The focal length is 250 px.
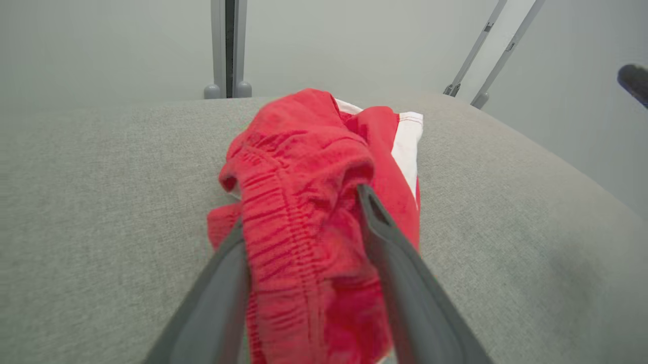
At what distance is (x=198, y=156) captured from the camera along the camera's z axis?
22.0 cm

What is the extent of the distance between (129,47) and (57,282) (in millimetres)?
518

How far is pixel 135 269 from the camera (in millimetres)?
139

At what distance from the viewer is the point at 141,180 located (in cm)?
18.7

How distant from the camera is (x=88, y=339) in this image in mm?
111

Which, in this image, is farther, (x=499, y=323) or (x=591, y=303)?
(x=591, y=303)

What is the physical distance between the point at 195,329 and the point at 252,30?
0.662 meters

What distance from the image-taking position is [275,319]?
0.077 meters

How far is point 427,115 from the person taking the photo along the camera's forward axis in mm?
419

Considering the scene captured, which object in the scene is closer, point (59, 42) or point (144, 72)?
point (59, 42)

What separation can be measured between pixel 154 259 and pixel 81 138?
0.160 meters

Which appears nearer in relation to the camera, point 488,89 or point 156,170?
point 156,170

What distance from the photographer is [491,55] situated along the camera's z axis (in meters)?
0.987

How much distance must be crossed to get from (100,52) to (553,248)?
2.456ft

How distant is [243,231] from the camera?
0.082 m

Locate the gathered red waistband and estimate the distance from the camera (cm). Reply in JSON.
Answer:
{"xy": [288, 222], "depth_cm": 8.5}

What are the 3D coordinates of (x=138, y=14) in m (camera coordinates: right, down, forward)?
(-0.342, -0.301, 0.444)

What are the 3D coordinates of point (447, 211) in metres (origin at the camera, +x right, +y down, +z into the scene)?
(0.120, 0.034, 0.236)
